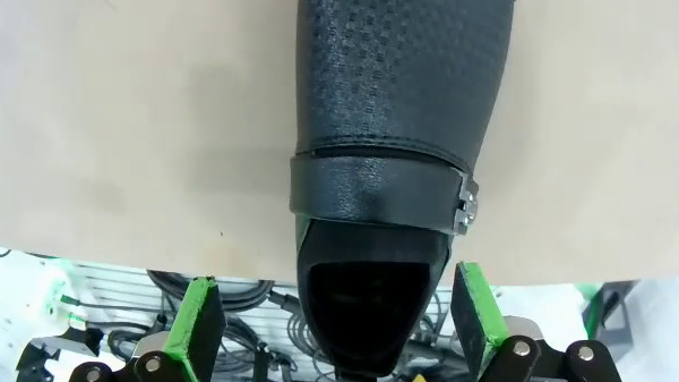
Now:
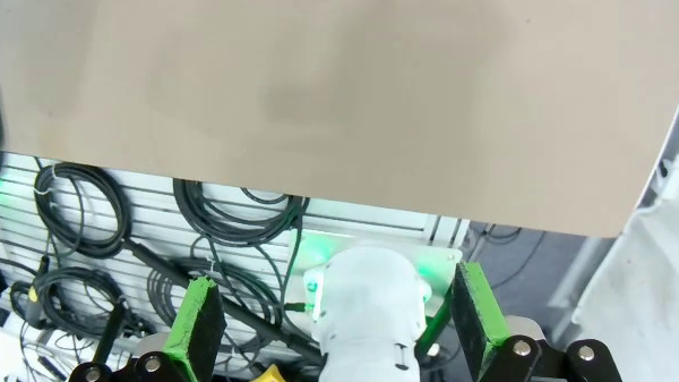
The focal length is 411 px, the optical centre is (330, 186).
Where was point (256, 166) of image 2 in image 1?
[515, 269]
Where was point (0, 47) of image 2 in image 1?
[115, 155]
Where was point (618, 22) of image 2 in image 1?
out of view
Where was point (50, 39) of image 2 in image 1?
[220, 148]
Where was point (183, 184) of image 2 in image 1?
hidden
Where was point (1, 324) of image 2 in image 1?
hidden
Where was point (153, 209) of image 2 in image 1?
hidden
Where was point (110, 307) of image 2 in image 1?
[238, 346]
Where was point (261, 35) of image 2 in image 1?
[566, 150]
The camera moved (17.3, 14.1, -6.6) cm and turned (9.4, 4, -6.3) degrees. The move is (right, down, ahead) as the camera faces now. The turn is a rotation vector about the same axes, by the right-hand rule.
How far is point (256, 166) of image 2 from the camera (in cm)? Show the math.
Match in image 1: (515, 269)
Lens distortion: too large to triangulate
Depth: about 34.6 cm
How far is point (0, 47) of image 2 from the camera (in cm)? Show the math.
Match in image 1: (115, 155)
Lens distortion: too large to triangulate
Depth: about 29.4 cm
